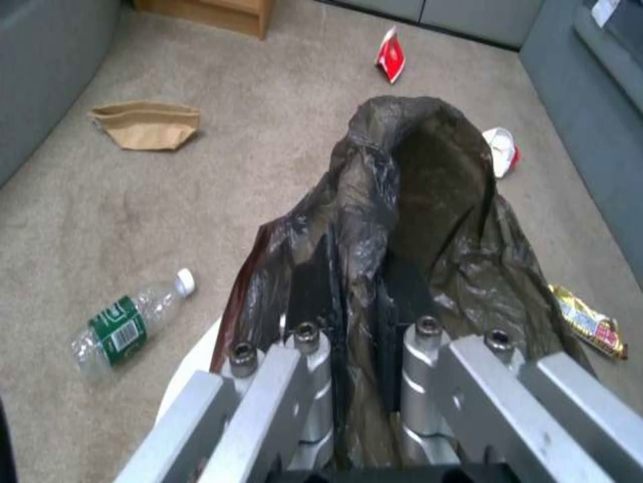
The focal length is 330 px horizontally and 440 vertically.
Estimate how far pixel (x=61, y=176) lies from pixel (x=603, y=295) in the physical scene. Use centimeters. Use a full sentence.
Answer:
The real-world distance between pixel (x=603, y=295) and pixel (x=61, y=176) is approximately 116 cm.
What's the z-distance of pixel (x=78, y=440) from the camera (centimeters)? Use a full sentence.
Answer:
Along the camera's viewing axis, pixel (x=78, y=440) is 44 cm out.
Between pixel (x=49, y=198) and pixel (x=548, y=167), what's the distance (centimeters)? Use a full sentence.
Answer:
Pixel (x=49, y=198) and pixel (x=548, y=167) sit about 123 cm from each other.
